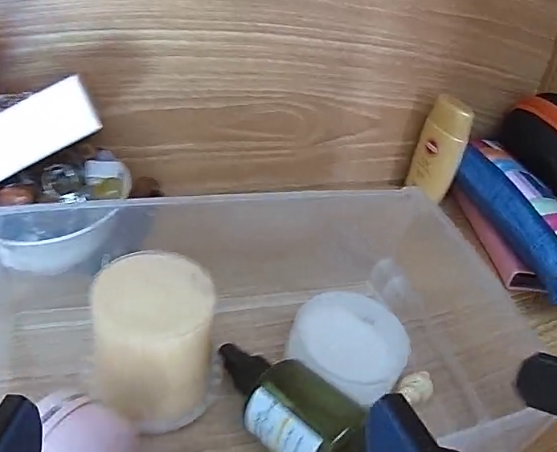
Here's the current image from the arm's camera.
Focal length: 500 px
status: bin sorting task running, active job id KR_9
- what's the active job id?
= the active job id is KR_9.
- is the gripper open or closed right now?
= it's open
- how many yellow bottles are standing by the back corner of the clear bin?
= just one
- In this photo, does the wooden back wall at (247, 58) lie less than 50 cm from the point the shot was taken from? Reply YES or NO.
= YES
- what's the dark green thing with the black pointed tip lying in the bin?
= a small bottle
